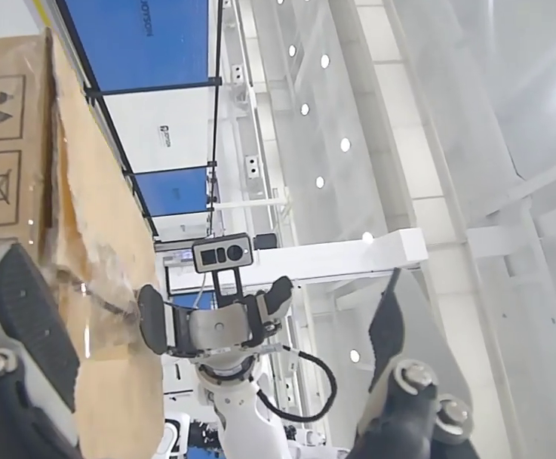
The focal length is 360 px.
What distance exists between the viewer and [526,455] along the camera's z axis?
475.6cm

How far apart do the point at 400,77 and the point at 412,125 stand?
808 mm

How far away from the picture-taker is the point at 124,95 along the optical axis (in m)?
2.92

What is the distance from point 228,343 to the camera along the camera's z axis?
0.33 m

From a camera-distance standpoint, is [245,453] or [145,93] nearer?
[245,453]

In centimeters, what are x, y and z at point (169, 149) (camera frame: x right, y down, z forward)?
(-112.7, -85.0, 371.5)

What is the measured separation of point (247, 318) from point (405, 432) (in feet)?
0.88

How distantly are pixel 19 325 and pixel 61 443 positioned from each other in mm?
30

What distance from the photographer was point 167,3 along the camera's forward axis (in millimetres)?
2290

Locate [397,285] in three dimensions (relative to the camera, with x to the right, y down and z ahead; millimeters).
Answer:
(36, 17, 117)

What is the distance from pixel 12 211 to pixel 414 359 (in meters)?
0.14

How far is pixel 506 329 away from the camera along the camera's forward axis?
16.392 feet

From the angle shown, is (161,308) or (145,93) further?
(145,93)

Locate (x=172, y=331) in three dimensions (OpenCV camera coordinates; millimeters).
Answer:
(-94, 93, 311)

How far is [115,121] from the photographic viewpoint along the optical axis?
316.6 cm

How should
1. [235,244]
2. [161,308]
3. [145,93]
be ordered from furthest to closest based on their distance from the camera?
[145,93]
[235,244]
[161,308]

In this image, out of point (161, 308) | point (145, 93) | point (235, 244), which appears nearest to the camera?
point (161, 308)

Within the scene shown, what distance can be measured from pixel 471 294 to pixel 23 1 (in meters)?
5.57

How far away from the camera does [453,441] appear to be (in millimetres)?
79

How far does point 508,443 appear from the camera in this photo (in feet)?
15.60

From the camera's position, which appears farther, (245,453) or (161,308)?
(245,453)

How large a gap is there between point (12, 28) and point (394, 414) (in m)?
2.35

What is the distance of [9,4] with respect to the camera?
1.63 metres
